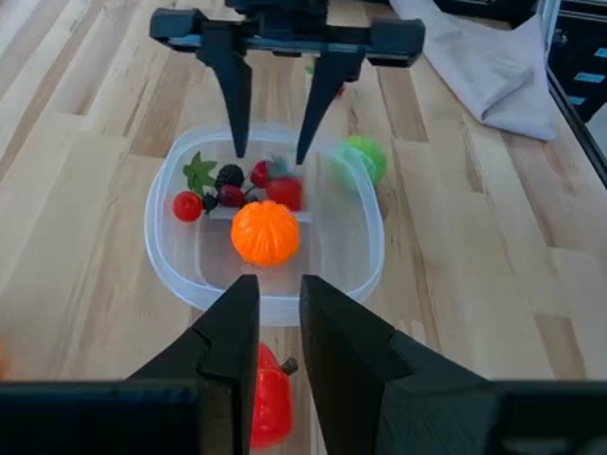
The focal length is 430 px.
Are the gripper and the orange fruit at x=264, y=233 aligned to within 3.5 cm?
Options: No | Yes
No
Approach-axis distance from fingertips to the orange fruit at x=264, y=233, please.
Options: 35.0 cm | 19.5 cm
19.5 cm
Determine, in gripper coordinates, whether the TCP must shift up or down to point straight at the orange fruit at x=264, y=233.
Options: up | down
down
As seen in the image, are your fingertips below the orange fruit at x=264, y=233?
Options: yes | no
yes
